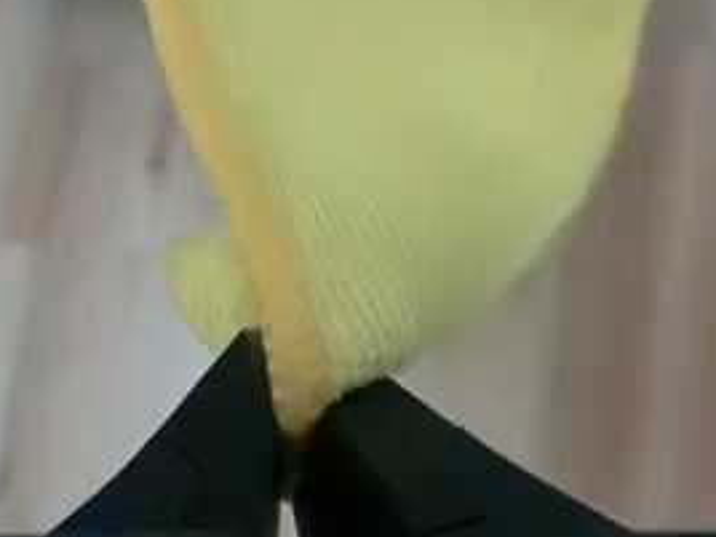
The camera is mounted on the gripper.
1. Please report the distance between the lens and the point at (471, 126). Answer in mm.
117mm
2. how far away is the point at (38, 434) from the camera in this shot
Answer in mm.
367mm
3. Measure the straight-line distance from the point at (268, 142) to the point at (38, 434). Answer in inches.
12.1in
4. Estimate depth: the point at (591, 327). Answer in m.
0.361m
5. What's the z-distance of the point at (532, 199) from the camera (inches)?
4.8in
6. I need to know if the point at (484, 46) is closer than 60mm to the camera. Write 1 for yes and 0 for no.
0
